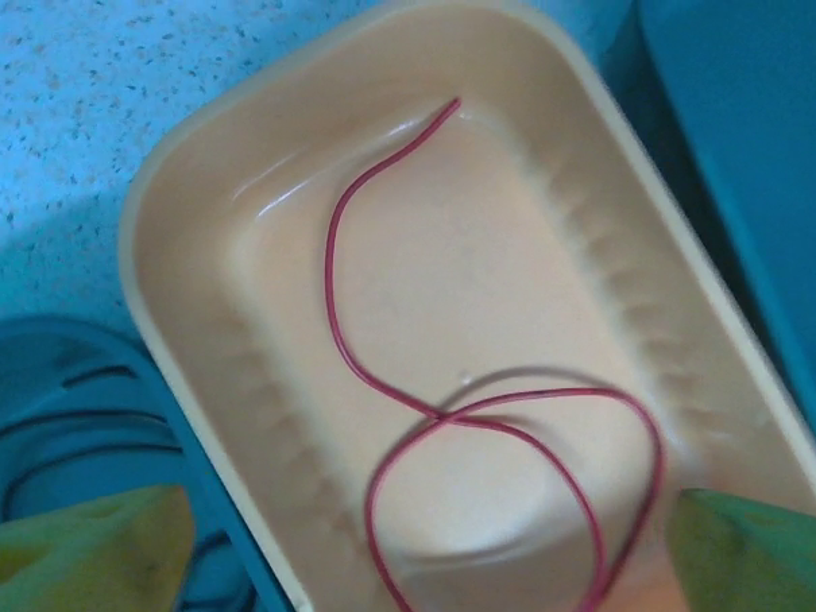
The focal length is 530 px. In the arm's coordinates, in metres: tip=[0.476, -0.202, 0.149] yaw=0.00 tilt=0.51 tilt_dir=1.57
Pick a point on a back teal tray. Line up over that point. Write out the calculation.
Back teal tray: at (754, 73)
Spot straight below the gripper: (428, 414)
Gap right in the image ≈ 0.138 m
Gap up in the image ≈ 0.145 m
Image right, in the arm's axes = (cos(yaw), sin(yaw)) = (cos(0.00), sin(0.00)) = (1.000, 0.000)
Image up, in the arm's axes = (-sin(yaw), cos(yaw)) = (0.000, 1.000)
Move = gap right × image right + gap up × image up = 0.138 × (1.000, 0.000) + 0.145 × (0.000, 1.000) = (0.138, 0.145) m
Target = tip + move = (0.476, -0.202) + (0.138, 0.145) = (0.614, -0.057) m
Length of the move = √(0.138² + 0.145²) = 0.200 m
Lined up already (within 0.02 m)? 0.200 ≥ 0.02, so no
